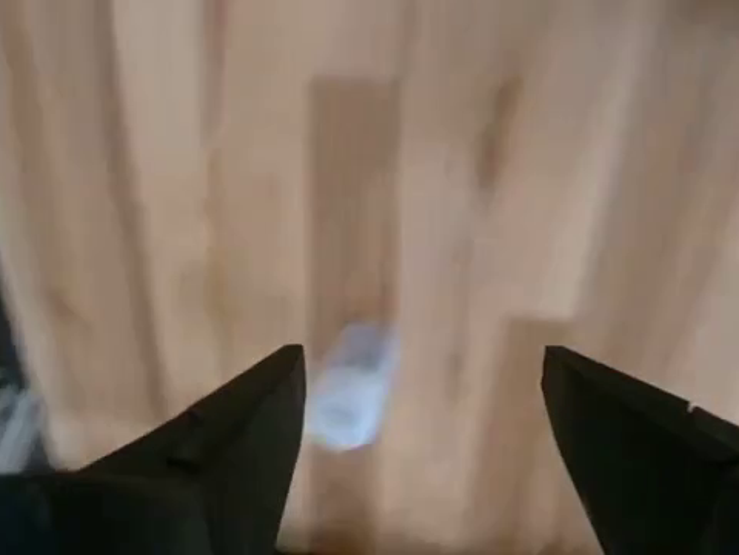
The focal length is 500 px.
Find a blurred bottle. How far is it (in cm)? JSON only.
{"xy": [350, 384], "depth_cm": 24.2}
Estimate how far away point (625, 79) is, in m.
0.203
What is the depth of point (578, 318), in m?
0.247
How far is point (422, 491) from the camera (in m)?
0.306
